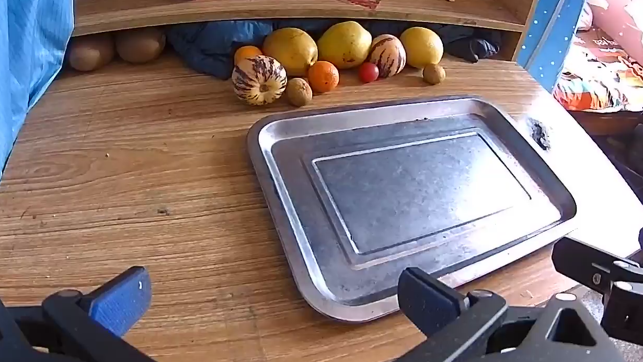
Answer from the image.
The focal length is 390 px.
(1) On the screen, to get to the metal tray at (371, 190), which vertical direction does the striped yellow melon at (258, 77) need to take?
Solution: Down.
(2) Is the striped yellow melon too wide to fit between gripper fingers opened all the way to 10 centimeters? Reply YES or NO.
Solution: NO.
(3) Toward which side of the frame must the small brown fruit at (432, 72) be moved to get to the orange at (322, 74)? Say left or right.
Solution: Left.
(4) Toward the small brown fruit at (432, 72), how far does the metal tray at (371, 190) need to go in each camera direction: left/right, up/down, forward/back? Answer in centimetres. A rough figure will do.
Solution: Right 11 centimeters, up 14 centimeters and forward 11 centimeters.
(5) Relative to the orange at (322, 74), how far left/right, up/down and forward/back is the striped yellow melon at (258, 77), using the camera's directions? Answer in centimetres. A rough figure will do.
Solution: Left 6 centimeters, down 1 centimeter and back 4 centimeters.
